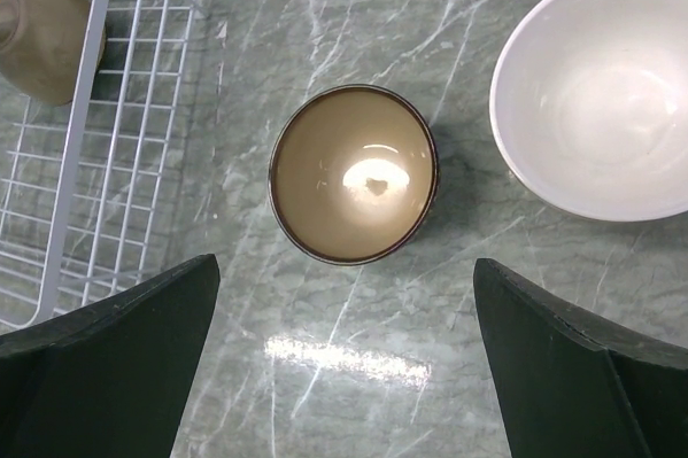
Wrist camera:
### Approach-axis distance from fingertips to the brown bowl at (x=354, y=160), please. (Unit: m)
Roughly 0.165 m ahead of the tips.

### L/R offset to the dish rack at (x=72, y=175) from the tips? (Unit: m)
0.182 m left or so.

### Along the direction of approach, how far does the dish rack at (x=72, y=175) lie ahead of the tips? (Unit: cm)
Something like 12.3 cm.

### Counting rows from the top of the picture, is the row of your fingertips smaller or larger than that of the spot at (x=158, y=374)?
The row number is smaller for the fingertips.

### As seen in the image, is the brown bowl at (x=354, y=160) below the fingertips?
No.

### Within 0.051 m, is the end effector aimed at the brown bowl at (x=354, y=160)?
no

